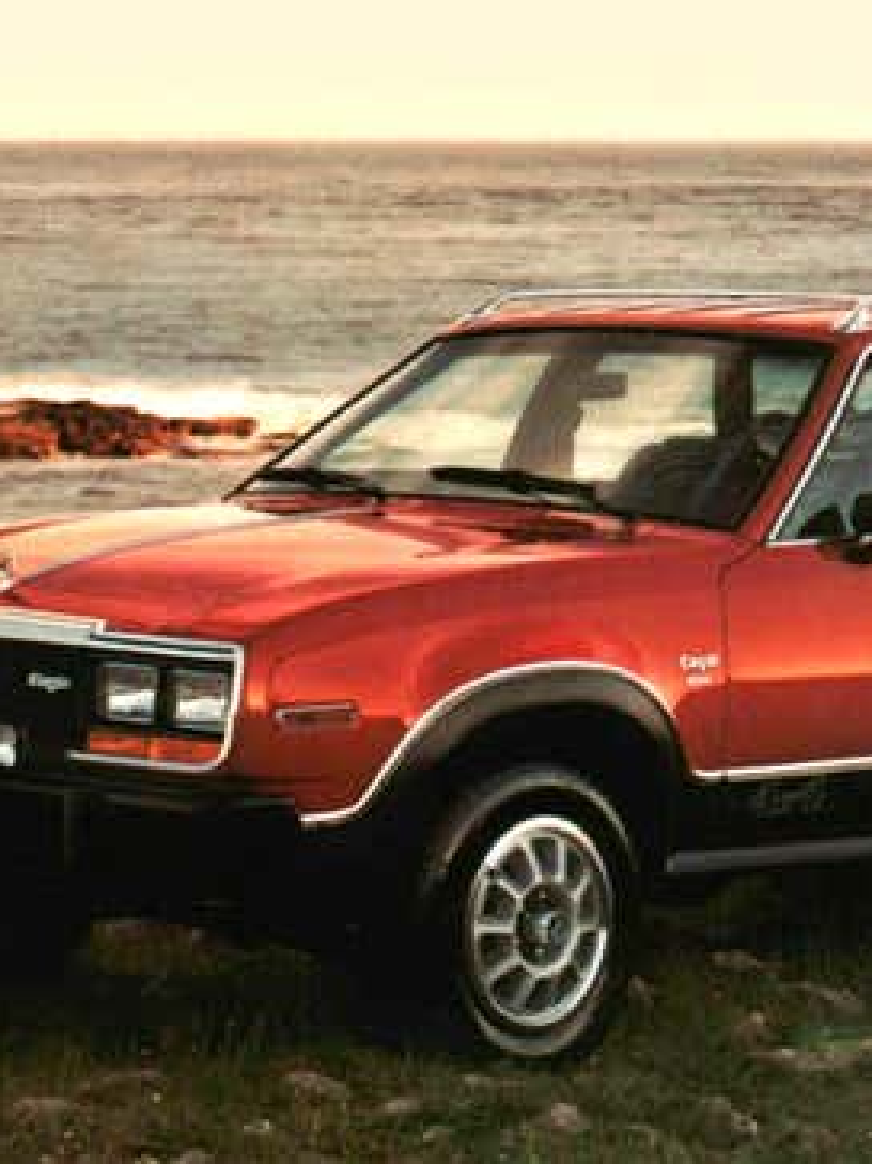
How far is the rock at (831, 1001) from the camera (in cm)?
835.2
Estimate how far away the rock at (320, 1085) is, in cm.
723.0
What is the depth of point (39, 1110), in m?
6.98
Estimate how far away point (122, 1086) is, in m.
7.25
